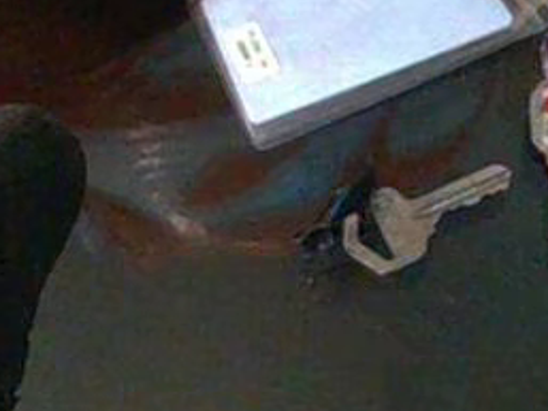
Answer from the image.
line length the plain silver key at column 418, row 211 to the surface at column 148, row 265: 71 mm
line length the surface at column 374, row 179 to the surface at column 346, row 56: 41 mm
camera depth of the plain silver key at column 418, row 211: 221 mm
the surface at column 335, row 105–the surface at column 508, row 77 distance: 48 mm
